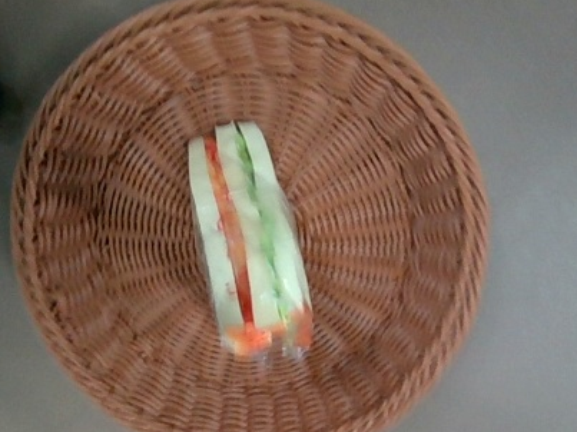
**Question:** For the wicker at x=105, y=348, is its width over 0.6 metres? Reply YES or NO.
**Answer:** NO

